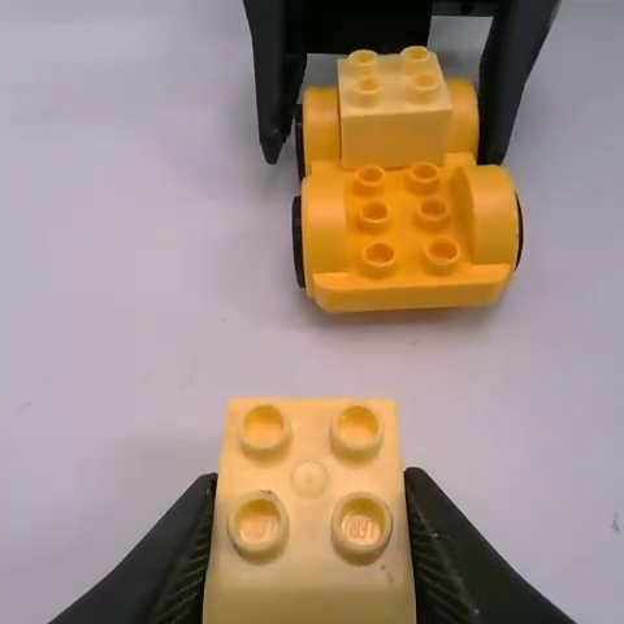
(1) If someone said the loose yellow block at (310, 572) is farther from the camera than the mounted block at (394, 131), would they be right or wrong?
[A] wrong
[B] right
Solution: A
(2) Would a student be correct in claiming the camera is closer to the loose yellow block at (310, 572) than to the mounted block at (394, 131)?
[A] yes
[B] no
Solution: A
